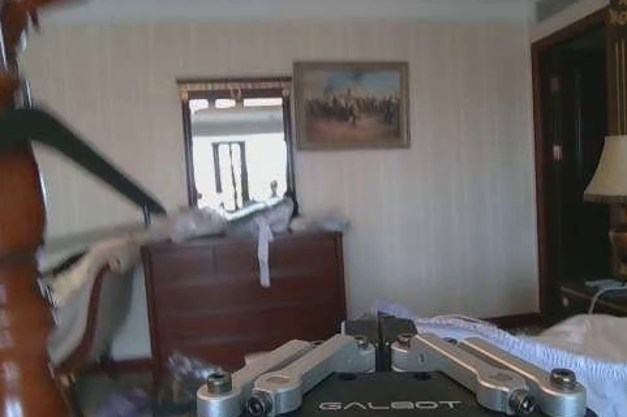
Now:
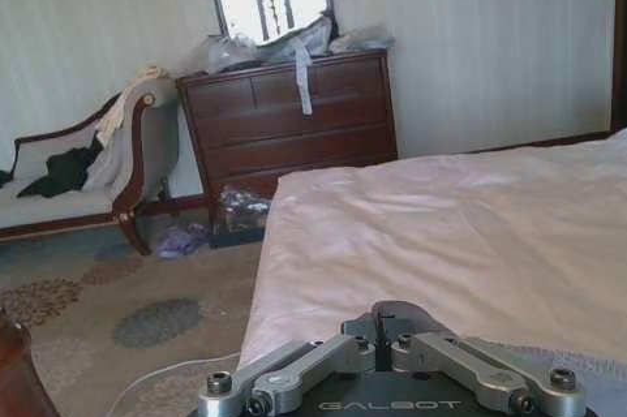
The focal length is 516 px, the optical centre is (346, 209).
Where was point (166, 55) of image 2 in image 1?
[132, 219]
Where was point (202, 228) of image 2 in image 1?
[145, 396]
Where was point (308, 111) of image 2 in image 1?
[265, 283]
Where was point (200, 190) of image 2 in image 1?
[147, 355]
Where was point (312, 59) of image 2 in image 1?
[273, 235]
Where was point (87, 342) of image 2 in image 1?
out of view
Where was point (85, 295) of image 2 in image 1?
out of view
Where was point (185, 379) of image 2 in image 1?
out of view
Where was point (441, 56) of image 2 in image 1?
[389, 238]
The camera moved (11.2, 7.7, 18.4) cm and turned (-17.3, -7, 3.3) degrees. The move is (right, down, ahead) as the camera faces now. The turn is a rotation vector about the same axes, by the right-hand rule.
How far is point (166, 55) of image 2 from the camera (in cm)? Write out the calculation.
Match in image 1: (132, 219)
Lens distortion: small
Without the rotation = (132, 219) rotated by (17.3, 7, -3.3) degrees = (193, 73)
Shift in x = 193 − 166 = 27 px
Pixels from centre = 193 − 346 = -153 px
Depth = (focal length × move right − pixels from centre × move ahead) / shift = (516 × 11.2 − (-153) × 18.4) / 27 = (5779.2 − (-2815.2)) / 27 = 8594.4 / 27 = 318.3 cm
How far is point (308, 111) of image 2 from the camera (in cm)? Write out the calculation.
Match in image 1: (265, 283)
Lens distortion: small
Without the rotation = (265, 283) rotated by (17.3, 7, -3.3) degrees = (329, 129)
Shift in x = 329 − 308 = 21 px
Pixels from centre = 329 − 346 = -17 px
Depth = (focal length × move right − pixels from centre × move ahead) / shift = (516 × 11.2 − (-17) × 18.4) / 21 = (5779.2 − (-312.8)) / 21 = 6092 / 21 = 290.1 cm
